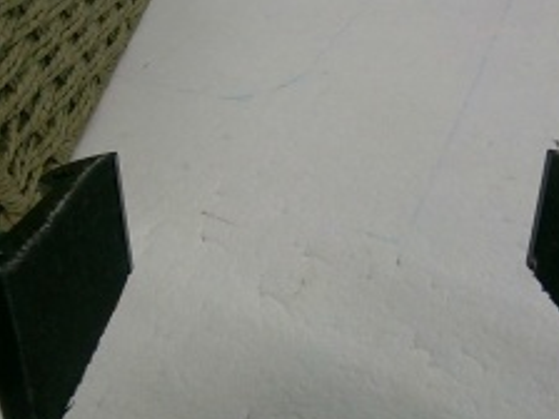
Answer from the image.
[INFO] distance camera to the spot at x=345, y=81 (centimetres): 24.1
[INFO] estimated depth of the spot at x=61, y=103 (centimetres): 20.6
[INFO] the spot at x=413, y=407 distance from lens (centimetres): 13.1
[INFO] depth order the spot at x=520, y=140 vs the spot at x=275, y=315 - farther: spot at x=520, y=140
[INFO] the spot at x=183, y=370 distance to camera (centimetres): 14.2
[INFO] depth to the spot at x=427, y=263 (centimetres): 16.3
